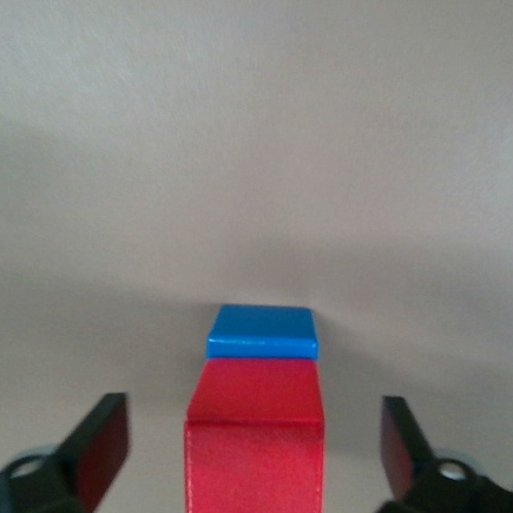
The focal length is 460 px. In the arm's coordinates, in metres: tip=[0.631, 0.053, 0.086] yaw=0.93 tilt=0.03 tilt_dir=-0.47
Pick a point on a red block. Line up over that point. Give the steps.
Red block: at (254, 442)
Going straight down, the gripper lands at: (259, 409)
Offset right in the picture ≈ -0.001 m
Offset up in the picture ≈ -0.002 m
Picture right, in the arm's axes = (cos(yaw), sin(yaw)) = (cos(0.93), sin(0.93)) = (0.598, 0.802)
Picture up, in the arm's axes = (-sin(yaw), cos(yaw)) = (-0.802, 0.598)
Move = offset right · picture right + offset up · picture up = -0.001 · (0.598, 0.802) + (-0.002) · (-0.802, 0.598) = (0.001, -0.002) m
New position = tip + move = (0.631, 0.053) + (0.001, -0.002) = (0.632, 0.051) m
Distance to move = √(0.001² + (-0.002)²) = 0.002 m
Lined up before the move (within 0.02 m)? 0.002 < 0.02, so yes
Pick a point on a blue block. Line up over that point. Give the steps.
Blue block: at (261, 330)
Going straight down, the gripper lands at: (259, 409)
Offset right in the picture ≈ -0.002 m
Offset up in the picture ≈ 0.014 m
Picture right, in the arm's axes = (cos(yaw), sin(yaw)) = (cos(0.93), sin(0.93)) = (0.598, 0.802)
Picture up, in the arm's axes = (-sin(yaw), cos(yaw)) = (-0.802, 0.598)
Move = offset right · picture right + offset up · picture up = -0.002 · (0.598, 0.802) + 0.014 · (-0.802, 0.598) = (-0.012, 0.007) m
New position = tip + move = (0.631, 0.053) + (-0.012, 0.007) = (0.619, 0.060) m
Distance to move = √((-0.012)² + 0.007²) = 0.014 m
Lined up before the move (within 0.02 m)? 0.014 < 0.02, so yes
